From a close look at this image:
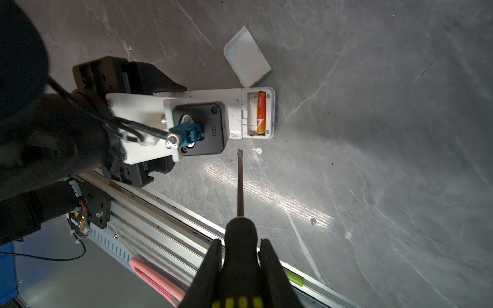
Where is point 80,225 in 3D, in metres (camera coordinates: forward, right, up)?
(0.382, -0.355, -0.157)

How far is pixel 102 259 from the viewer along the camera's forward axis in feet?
1.222

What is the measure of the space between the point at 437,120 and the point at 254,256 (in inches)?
7.96

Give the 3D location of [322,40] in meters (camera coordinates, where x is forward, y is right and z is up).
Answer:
(0.179, 0.084, 0.105)

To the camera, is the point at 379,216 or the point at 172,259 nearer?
the point at 379,216

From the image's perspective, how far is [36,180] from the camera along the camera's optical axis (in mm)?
111

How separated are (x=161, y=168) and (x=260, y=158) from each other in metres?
0.114

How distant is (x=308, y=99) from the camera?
19.2 cm

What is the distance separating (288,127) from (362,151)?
0.079m

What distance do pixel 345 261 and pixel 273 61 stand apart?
233mm

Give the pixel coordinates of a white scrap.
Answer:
(257,150)

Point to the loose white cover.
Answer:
(246, 57)

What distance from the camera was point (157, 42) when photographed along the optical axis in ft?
0.819

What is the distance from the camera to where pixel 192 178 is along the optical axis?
0.262 m

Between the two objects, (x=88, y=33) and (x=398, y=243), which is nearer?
(x=398, y=243)

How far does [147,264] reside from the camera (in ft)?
1.058

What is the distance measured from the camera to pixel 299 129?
19.9 centimetres

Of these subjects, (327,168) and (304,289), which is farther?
(304,289)

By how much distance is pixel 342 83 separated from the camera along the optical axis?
179 millimetres

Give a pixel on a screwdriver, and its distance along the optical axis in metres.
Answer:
(240, 184), 0.143 metres
